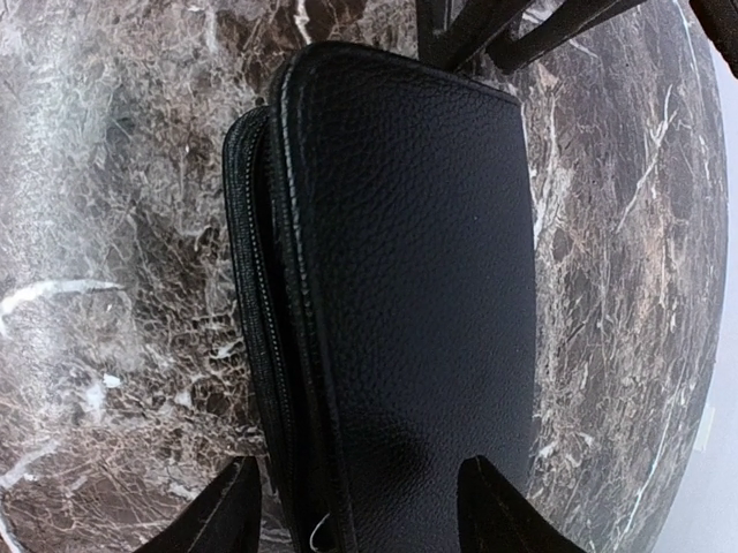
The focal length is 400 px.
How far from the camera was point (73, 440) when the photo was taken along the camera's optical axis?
10.2 centimetres

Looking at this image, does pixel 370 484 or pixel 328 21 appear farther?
pixel 328 21

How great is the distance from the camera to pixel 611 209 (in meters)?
0.193

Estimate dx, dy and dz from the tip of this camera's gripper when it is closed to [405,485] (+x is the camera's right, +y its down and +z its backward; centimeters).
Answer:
(1.1, -0.2, 0.8)

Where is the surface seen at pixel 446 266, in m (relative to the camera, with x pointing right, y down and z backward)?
(0.021, -0.002, -0.090)

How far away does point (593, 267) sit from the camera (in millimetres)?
189

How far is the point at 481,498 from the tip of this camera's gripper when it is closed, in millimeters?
32

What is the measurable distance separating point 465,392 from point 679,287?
275 millimetres

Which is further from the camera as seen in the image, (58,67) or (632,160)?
(632,160)

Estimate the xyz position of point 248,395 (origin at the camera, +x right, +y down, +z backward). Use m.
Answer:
(-0.037, 0.040, -0.125)

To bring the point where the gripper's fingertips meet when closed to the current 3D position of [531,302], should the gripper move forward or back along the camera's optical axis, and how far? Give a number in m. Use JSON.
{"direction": "forward", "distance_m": 0.022}

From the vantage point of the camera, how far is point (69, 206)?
0.318 ft

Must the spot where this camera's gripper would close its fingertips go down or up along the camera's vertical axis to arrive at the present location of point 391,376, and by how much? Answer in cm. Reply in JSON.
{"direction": "up", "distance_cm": 3.1}

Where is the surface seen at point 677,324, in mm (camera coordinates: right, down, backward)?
(262, 39, -250)

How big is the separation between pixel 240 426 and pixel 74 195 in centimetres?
9.3

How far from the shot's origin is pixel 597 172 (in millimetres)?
186

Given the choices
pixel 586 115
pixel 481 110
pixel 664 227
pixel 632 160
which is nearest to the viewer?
pixel 481 110

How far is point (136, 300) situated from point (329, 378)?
0.073 meters

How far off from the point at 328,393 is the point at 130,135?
0.097 metres

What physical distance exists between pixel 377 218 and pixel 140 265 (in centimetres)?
7.7

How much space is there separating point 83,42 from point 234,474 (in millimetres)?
137

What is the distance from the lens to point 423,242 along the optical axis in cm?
8.6

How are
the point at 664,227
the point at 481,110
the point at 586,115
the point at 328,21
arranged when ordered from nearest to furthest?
the point at 481,110
the point at 328,21
the point at 586,115
the point at 664,227

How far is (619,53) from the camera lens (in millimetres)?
193

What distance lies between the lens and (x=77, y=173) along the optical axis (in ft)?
0.318

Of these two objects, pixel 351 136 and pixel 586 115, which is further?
pixel 586 115

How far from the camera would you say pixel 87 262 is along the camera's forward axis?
101mm
